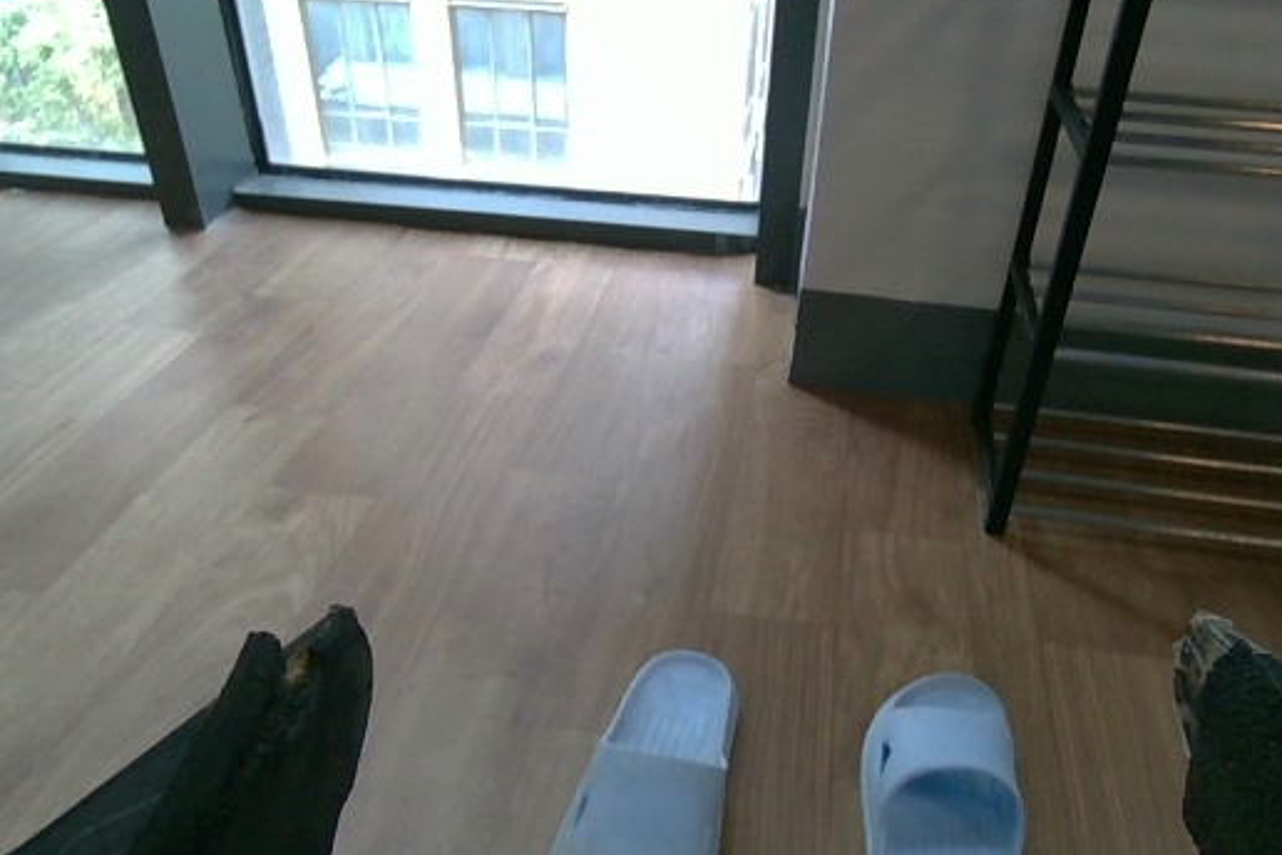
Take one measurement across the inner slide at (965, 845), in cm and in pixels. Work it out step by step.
Real size ≈ 9.1 cm
Edges: (865, 845), (1022, 845)
Apparent size = 1022 - 865 = 157 px
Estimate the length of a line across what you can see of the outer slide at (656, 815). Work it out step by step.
Real size ≈ 9.3 cm
Edges: (572, 798), (721, 828)
Apparent size = √((721 - 572)² + (828 - 798)²) = 152 px
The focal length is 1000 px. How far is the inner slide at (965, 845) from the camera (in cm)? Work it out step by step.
Distance from the camera = focal length × real size / apparent size = 1000 × 9.1 / 157 = 58.0 cm
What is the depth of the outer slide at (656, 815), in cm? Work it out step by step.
Distance from the camera = focal length × real size / apparent size = 1000 × 9.3 / 152 = 61.2 cm
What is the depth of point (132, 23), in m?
1.354
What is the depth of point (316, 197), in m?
1.524
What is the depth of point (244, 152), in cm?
155.6
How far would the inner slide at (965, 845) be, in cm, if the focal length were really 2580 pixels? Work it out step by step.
Distance from the camera = focal length × real size / apparent size = 2580 × 9.1 / 157 = 149.5 cm
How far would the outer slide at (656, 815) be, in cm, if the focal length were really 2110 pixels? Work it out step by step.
Distance from the camera = focal length × real size / apparent size = 2110 × 9.3 / 152 = 129.1 cm
